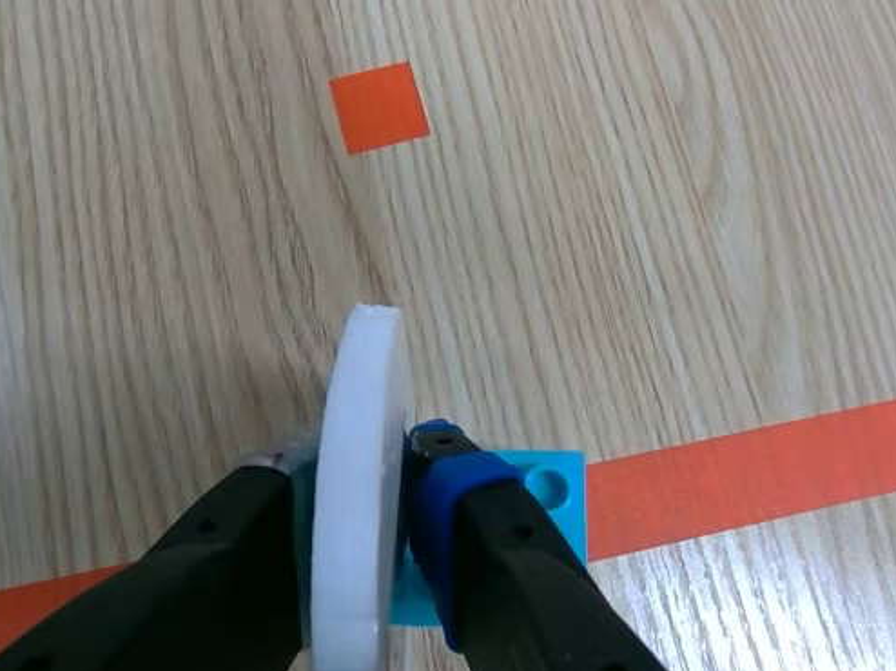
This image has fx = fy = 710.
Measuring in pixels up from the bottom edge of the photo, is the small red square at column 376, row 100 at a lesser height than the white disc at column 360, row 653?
no

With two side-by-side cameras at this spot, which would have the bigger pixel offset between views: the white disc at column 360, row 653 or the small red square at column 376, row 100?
the white disc

